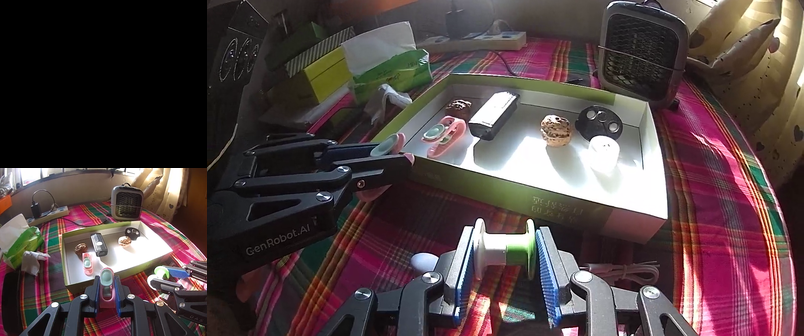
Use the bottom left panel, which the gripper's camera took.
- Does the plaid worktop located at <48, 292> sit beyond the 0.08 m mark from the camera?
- Yes.
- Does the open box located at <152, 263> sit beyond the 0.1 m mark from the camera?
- Yes.
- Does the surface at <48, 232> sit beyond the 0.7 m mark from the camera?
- No.
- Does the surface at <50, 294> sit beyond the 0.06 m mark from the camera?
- Yes.
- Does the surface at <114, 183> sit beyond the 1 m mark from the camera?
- No.
